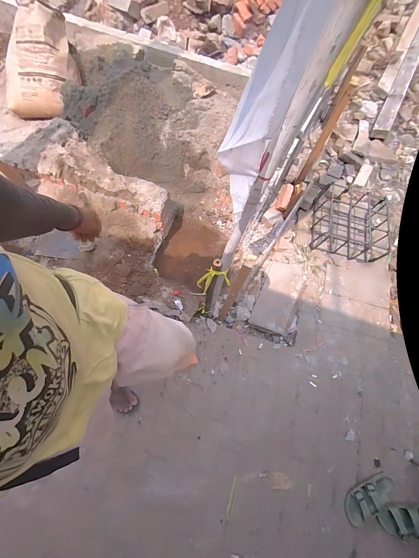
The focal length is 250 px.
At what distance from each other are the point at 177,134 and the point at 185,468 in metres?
1.738

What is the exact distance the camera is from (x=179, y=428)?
3.739ft

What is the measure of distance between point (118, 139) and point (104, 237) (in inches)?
22.75

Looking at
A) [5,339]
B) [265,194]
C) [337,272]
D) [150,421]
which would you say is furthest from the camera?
[337,272]

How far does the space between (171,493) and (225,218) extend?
1.415m

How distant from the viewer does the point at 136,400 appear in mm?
1137

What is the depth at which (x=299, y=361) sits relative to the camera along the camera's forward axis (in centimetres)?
126.0

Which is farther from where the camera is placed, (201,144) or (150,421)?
(201,144)

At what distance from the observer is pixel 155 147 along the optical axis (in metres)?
1.476

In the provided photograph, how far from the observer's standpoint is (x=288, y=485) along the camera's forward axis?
1.054m

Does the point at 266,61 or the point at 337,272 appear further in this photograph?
the point at 337,272

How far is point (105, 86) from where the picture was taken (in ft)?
4.417

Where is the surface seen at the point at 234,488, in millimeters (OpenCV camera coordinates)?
(104, 885, 1050)

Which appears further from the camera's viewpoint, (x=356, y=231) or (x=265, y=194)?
(x=356, y=231)

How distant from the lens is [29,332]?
0.207 m

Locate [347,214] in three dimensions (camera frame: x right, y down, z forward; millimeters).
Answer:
(867, -404, 1561)

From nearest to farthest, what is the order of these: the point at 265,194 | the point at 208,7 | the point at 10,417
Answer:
the point at 10,417, the point at 265,194, the point at 208,7

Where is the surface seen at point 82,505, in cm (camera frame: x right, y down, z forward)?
(-51.5, 91.8, 100.6)

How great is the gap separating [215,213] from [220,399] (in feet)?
3.534

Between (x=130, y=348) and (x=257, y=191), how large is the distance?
0.395 metres

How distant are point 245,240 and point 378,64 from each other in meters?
1.878

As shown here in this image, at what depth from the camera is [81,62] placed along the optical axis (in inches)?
57.10

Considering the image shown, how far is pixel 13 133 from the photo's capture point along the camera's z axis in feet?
4.444
